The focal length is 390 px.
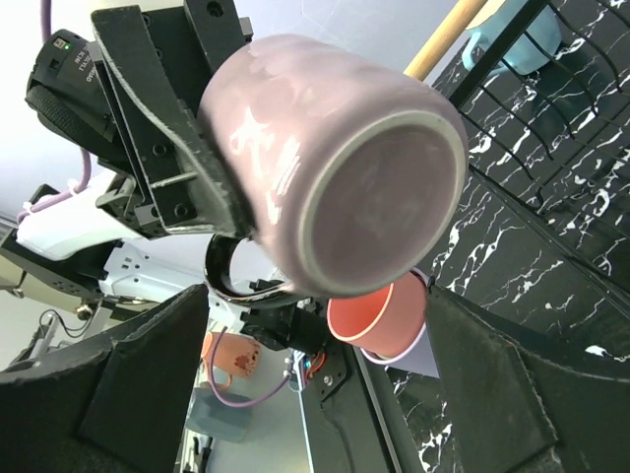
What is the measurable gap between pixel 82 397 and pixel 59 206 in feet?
1.283

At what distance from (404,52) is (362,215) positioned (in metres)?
0.681

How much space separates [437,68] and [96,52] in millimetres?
668

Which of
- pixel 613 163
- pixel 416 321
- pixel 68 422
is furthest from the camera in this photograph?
pixel 613 163

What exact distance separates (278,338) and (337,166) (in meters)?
0.468

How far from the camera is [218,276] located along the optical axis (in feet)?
0.574

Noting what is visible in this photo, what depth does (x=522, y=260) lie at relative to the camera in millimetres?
393

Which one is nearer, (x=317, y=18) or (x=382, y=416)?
(x=382, y=416)

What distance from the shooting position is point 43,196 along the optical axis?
0.437 metres

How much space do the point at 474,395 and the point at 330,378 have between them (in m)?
0.477

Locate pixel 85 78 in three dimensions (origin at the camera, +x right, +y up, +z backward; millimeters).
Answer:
(-141, 98, -231)

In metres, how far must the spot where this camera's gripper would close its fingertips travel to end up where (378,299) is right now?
0.216

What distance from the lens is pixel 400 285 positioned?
28.8 centimetres

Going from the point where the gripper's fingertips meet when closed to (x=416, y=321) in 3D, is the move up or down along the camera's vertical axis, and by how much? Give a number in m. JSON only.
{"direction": "down", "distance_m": 0.042}

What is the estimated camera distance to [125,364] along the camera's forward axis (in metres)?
0.086

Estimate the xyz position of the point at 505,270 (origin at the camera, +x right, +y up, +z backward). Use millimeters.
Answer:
(197, -31, -405)

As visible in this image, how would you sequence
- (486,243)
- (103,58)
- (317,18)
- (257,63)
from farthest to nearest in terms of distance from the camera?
(317,18)
(486,243)
(103,58)
(257,63)

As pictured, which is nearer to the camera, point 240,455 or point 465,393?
point 465,393

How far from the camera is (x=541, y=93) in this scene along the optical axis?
0.464 meters

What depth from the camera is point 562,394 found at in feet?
0.208

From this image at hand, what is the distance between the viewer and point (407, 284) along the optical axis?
0.962ft

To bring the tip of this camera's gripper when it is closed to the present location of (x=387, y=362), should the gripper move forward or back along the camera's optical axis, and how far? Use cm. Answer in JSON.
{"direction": "forward", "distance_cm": 15.8}

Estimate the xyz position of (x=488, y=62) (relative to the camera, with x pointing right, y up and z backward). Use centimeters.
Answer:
(14.7, 15.4, -33.1)

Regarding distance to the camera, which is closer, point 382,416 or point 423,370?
point 423,370

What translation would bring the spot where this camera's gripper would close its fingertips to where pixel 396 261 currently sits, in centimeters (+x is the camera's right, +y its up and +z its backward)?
(2.9, 1.2, 1.2)

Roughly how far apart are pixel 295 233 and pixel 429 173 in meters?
0.048

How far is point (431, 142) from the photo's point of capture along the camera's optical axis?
11.8 cm
